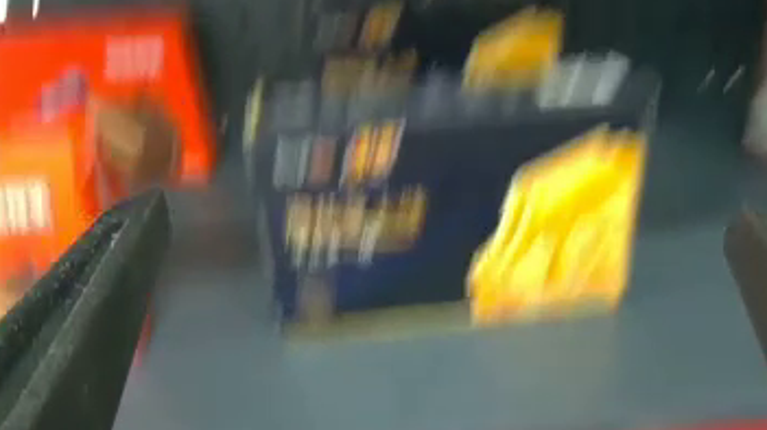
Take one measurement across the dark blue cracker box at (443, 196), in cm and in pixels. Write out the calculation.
Physical span: about 15.9 cm
Edge pixels: (259, 212), (640, 180)
Span in pixels = sqrt((640 - 259)^2 + (212 - 180)^2) = 382 px
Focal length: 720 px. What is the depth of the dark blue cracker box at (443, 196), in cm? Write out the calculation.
Distance = focal length * physical span / span in pixels = 720 * 15.9 / 382 = 30.0 cm
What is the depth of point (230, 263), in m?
0.386
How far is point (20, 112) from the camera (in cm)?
44.2
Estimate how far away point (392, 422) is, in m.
0.283
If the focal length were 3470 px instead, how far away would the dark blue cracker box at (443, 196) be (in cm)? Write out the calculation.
Distance = focal length * physical span / span in pixels = 3470 * 15.9 / 382 = 144.4 cm
